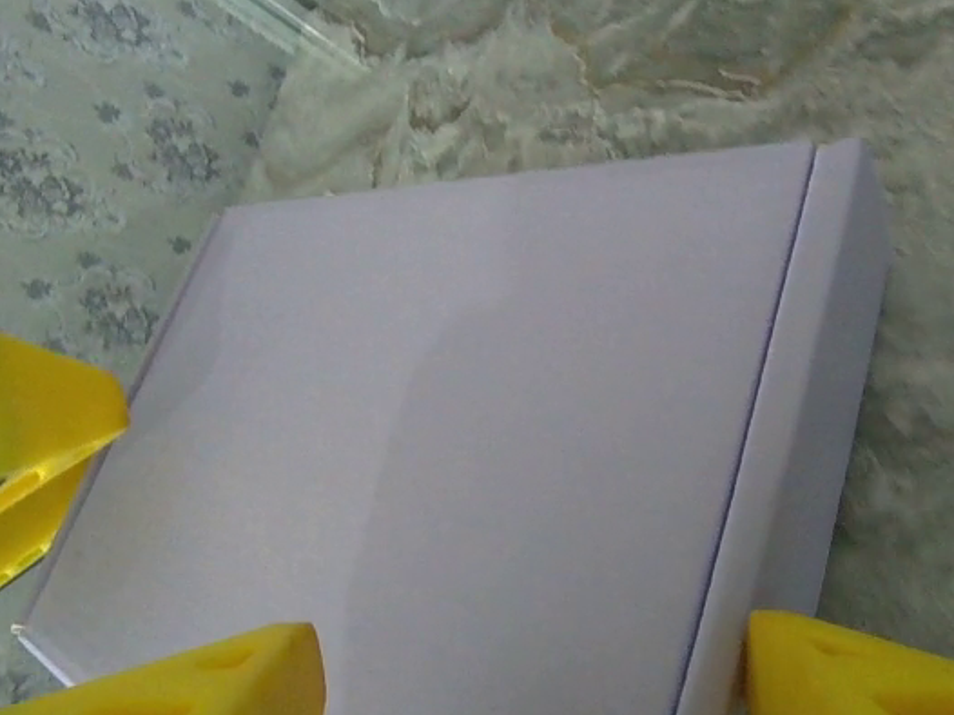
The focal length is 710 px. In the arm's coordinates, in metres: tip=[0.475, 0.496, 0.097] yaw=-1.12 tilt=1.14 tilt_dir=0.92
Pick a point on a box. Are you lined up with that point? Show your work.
Box: pixel (512, 430)
Spot straight below the gripper: (581, 661)
Gap right in the picture ≈ -0.011 m
Gap up in the picture ≈ 0.040 m
Picture right, in the arm's axes = (cos(yaw), sin(yaw)) = (cos(-1.12), sin(-1.12)) = (0.436, -0.900)
Picture up, in the arm's axes = (-sin(yaw), cos(yaw)) = (0.900, 0.436)
Move = gap right × picture right + gap up × picture up = -0.011 × (0.436, -0.900) + 0.040 × (0.900, 0.436) = (0.031, 0.027) m
Goal = tip + move = (0.475, 0.496) + (0.031, 0.027) = (0.506, 0.523) m
Distance to move = √(0.031² + 0.027²) = 0.041 m
Lined up (within 0.02 m)? 0.041 ≥ 0.02, so no
